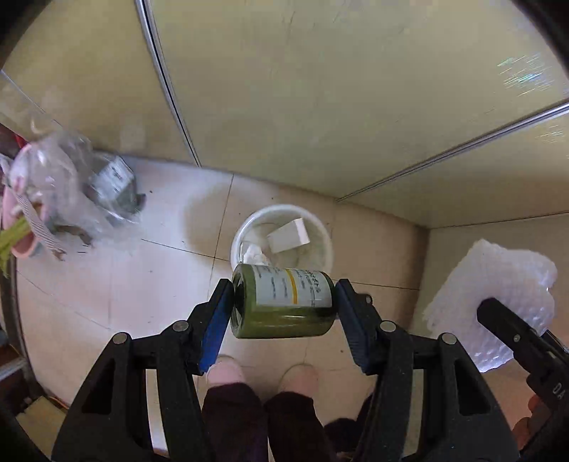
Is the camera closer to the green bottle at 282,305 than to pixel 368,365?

no

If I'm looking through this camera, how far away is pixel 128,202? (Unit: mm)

404 mm

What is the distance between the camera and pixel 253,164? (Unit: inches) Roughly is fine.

16 in

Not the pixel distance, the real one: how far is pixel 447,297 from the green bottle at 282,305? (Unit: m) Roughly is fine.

0.55 m

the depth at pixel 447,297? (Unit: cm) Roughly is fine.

43 cm

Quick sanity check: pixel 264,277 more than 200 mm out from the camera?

no

